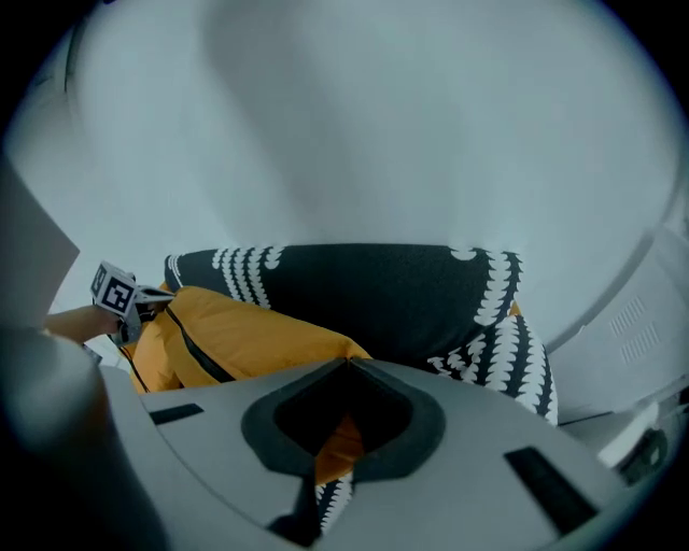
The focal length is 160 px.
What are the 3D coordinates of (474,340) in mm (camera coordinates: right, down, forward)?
(229, 118, 243)

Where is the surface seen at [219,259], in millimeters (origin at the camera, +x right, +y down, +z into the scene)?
(-399, -50, 422)

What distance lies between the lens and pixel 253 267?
1.212ft

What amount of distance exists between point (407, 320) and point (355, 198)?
0.743 ft

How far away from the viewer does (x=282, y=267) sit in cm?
33.8

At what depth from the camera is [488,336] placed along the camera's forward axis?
0.226m

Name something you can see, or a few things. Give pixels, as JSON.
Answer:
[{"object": "orange cushion", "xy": [248, 339]}]

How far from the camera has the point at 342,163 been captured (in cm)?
19.9

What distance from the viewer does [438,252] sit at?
241 mm

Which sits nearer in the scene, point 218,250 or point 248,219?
point 248,219

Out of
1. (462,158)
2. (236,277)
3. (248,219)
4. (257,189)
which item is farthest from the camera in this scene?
(236,277)

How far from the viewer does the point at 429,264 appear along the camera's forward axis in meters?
0.244

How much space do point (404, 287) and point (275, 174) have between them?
290 millimetres

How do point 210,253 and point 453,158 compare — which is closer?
point 453,158

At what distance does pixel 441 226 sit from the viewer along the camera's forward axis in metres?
0.220

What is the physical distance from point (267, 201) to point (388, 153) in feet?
0.750

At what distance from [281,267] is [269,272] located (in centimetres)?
4.0

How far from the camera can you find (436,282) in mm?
243
